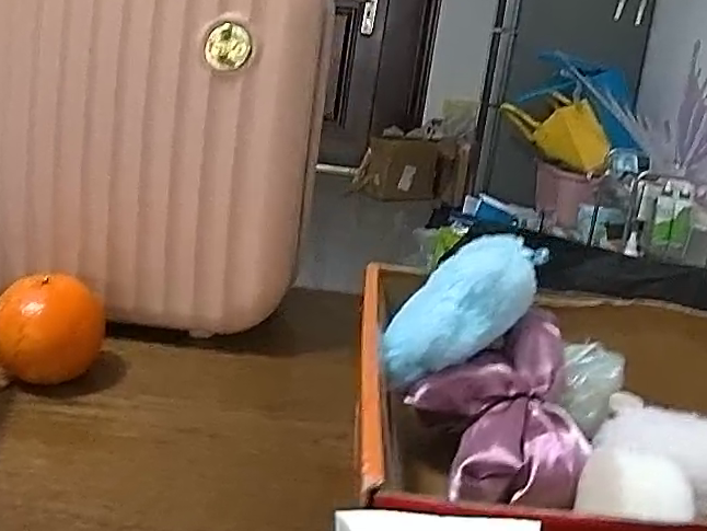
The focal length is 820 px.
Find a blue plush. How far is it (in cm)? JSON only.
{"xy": [468, 303], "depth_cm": 34.4}
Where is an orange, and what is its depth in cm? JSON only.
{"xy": [44, 333], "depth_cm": 38.0}
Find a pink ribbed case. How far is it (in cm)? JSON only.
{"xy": [49, 105], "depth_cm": 40.2}
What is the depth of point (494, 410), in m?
0.347
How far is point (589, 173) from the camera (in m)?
2.546
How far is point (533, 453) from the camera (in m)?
0.330
